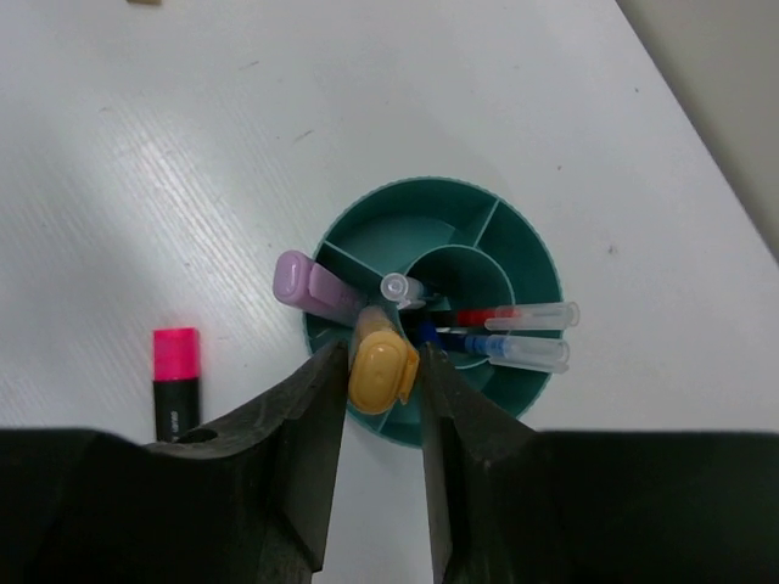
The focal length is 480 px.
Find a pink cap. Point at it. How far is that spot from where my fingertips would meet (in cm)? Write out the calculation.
Where the fingertips would meet: at (381, 350), depth ~ 14.9 cm
Pink cap: at (177, 346), depth ~ 29.8 cm
Ahead = object depth - fingertip depth = 29.8 - 14.9 = 14.9 cm
Right of the fingertips ~ -13.4 cm
Down from the fingertips ~ 1.7 cm
Straight-line distance = sqrt(ahead**2 + right**2 + down**2) = sqrt(14.9**2 + (-13.4)**2 + 1.7**2) = 20.1 cm
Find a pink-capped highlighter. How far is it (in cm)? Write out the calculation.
Position in the image: (307, 286)
Edge pixels: (305, 312), (327, 270)
Size in the image = sqrt((327 - 305)**2 + (312 - 270)**2) = 47 px
True size ~ 2.1 cm
Depth = focal length * true size / size in the image = 480 * 2.1 / 47 = 21.4 cm
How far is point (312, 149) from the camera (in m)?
0.349
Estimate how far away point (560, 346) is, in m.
0.203
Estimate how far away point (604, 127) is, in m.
0.411
